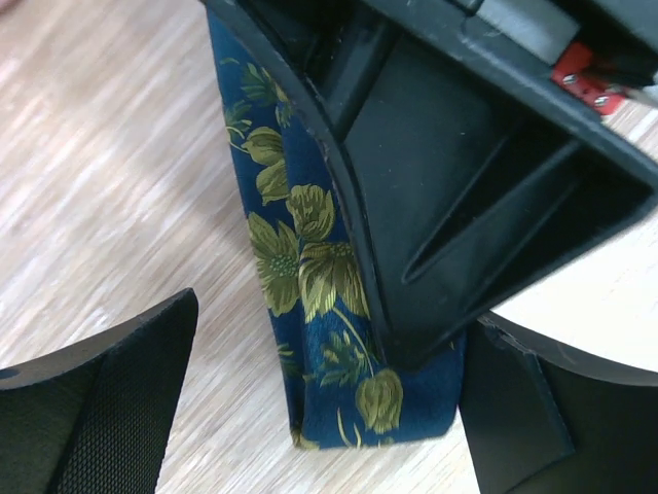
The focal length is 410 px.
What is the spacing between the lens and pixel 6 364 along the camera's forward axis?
0.178 meters

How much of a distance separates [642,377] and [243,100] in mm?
133

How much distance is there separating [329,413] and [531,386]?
0.059 m

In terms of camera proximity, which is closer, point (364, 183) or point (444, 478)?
point (364, 183)

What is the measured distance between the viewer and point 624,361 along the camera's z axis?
17.1 centimetres

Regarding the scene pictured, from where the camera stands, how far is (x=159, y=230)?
0.176m

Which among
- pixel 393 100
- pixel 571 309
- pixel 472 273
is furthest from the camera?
pixel 571 309

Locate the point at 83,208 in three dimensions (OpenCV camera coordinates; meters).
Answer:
(-0.108, -0.018, 0.176)

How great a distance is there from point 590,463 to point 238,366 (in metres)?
0.137

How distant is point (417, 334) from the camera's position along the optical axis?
0.110m

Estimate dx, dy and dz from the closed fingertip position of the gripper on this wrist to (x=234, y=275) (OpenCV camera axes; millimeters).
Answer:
(-38, -7, 26)

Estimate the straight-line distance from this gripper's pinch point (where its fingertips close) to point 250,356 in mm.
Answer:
50

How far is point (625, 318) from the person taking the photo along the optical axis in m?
0.171

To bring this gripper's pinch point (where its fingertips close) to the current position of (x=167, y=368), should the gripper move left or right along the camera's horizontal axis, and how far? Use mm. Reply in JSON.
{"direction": "left", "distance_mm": 45}

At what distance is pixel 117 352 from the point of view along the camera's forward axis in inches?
3.59

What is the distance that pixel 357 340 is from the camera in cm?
11.6

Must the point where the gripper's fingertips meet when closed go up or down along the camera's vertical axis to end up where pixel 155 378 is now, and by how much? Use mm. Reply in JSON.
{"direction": "down", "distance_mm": 18}

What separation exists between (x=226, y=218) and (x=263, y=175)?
0.126ft

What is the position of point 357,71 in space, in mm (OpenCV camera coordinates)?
(4, -29, 66)

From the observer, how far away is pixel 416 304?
10.4 centimetres

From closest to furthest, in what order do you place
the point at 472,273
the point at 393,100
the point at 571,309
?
the point at 393,100 < the point at 472,273 < the point at 571,309

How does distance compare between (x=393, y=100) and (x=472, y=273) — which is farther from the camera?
(x=472, y=273)

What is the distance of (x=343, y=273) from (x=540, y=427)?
60 mm

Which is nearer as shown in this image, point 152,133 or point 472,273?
point 472,273

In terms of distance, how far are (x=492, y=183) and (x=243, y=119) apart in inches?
3.62

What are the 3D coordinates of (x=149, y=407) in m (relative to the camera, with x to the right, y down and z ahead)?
(-0.048, 0.042, 0.108)

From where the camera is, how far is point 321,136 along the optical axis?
0.069 meters
